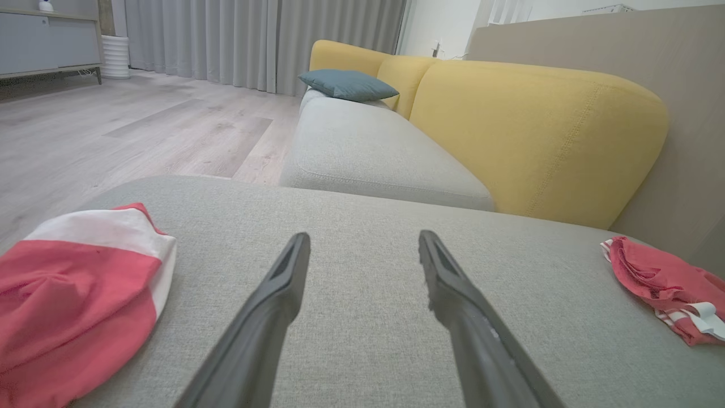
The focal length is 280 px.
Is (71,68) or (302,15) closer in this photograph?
(71,68)

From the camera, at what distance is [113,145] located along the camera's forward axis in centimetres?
128.1

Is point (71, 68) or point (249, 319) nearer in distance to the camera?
point (249, 319)

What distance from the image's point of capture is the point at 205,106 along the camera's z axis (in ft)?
7.305

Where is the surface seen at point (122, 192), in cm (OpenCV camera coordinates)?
(-32.7, -3.2, 36.7)

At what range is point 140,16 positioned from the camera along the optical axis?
2833mm

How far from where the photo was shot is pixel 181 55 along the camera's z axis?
3.077 metres

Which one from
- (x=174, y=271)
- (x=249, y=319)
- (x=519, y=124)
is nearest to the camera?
(x=249, y=319)

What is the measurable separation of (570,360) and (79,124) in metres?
2.154

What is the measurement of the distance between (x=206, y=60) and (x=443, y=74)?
3114 millimetres

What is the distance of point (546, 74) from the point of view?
0.722 m

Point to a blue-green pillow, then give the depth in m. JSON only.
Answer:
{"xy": [349, 85], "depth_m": 1.605}

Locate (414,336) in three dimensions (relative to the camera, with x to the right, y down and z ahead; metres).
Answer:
(0.045, 0.104, 0.237)

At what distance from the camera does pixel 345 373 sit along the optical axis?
0.663 feet

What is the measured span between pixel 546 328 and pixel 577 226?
0.420 m

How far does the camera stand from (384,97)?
1.748 metres

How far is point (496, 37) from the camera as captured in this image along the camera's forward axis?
4.708ft

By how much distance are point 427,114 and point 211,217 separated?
4.162ft
